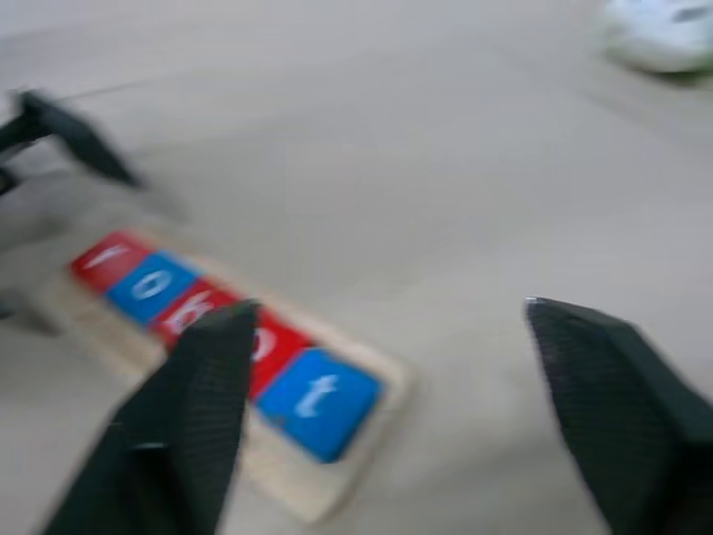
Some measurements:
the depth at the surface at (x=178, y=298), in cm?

18.3 cm

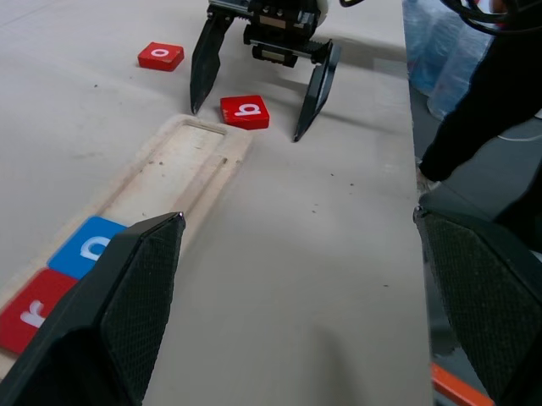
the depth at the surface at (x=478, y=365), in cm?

7.2 cm

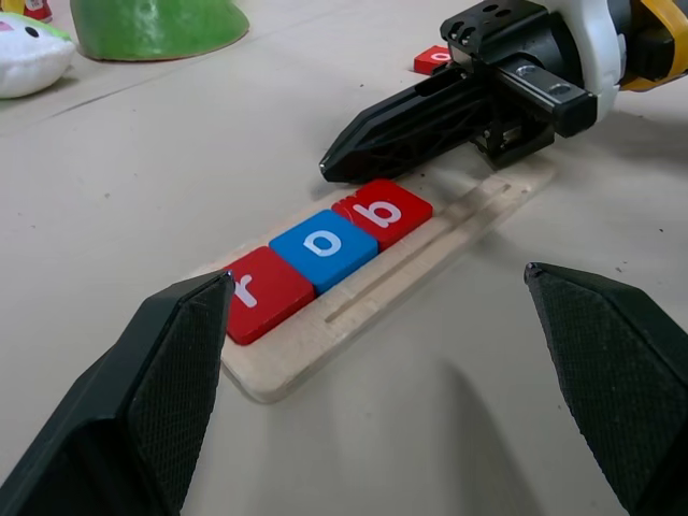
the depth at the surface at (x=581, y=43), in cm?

15.5 cm

